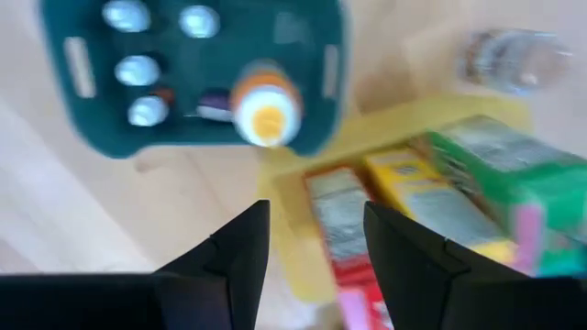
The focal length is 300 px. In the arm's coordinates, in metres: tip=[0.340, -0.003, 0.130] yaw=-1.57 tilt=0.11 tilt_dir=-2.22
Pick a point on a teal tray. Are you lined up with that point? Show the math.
Teal tray: at (203, 63)
Where the gripper would land: (290, 113)
Offset right in the image ≈ -0.063 m
Offset up in the image ≈ 0.040 m
Image right, in the arm's axes = (cos(yaw), sin(yaw)) = (cos(-1.57), sin(-1.57)) = (0.001, -1.000)
Image up, in the arm's axes = (-sin(yaw), cos(yaw)) = (1.000, 0.001)
Move = offset right × image right + offset up × image up = -0.063 × (0.001, -1.000) + 0.040 × (1.000, 0.001) = (0.040, 0.063) m
Goal = tip + move = (0.340, -0.003) + (0.040, 0.063) = (0.380, 0.060) m
Length of the move = √(0.040² + 0.063²) = 0.075 m
Lined up (within 0.02 m)? 0.075 ≥ 0.02, so no
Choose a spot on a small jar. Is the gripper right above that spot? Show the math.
Small jar: at (127, 22)
Where the gripper would land: (290, 113)
Offset right in the image ≈ -0.094 m
Offset up in the image ≈ 0.066 m
Image right, in the arm's axes = (cos(yaw), sin(yaw)) = (cos(-1.57), sin(-1.57)) = (0.001, -1.000)
Image up, in the arm's axes = (-sin(yaw), cos(yaw)) = (1.000, 0.001)
Move = offset right × image right + offset up × image up = -0.094 × (0.001, -1.000) + 0.066 × (1.000, 0.001) = (0.066, 0.094) m
Goal = tip + move = (0.340, -0.003) + (0.066, 0.094) = (0.406, 0.091) m
Length of the move = √(0.066² + 0.094²) = 0.115 m
Lined up (within 0.02 m)? 0.115 ≥ 0.02, so no
